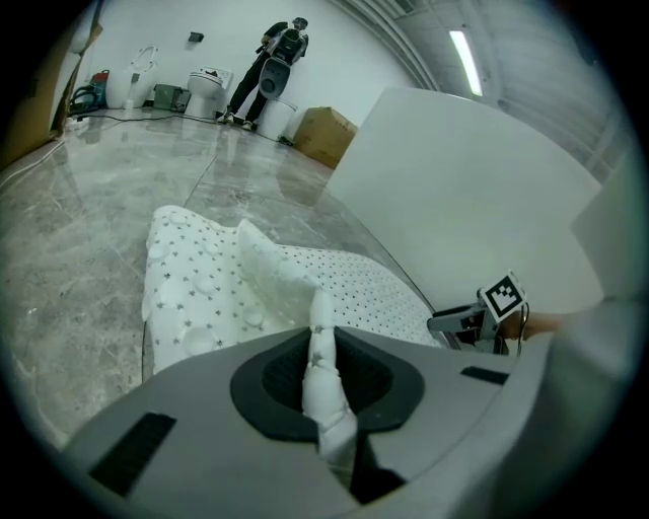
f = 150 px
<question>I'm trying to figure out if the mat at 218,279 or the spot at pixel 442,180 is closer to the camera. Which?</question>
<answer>The mat at 218,279 is nearer.</answer>
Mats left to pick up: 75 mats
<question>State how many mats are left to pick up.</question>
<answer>There are 75 mats left to pick up.</answer>
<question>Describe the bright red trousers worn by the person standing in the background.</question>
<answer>The person's trousers are not bright red; they are dark, close to black.</answer>
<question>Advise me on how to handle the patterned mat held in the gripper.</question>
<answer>Keep a firm grip on the pinched fold and lift slowly so the soft mat doesn't slip or snag.</answer>
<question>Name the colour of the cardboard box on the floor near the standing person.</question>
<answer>The cardboard box is brown.</answer>
